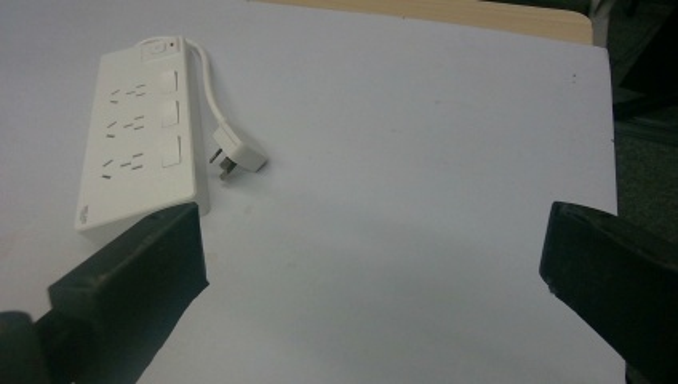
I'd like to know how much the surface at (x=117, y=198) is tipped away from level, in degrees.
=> 1
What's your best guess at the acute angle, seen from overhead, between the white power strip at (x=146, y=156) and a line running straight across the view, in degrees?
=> 73
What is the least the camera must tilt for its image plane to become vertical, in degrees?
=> 56
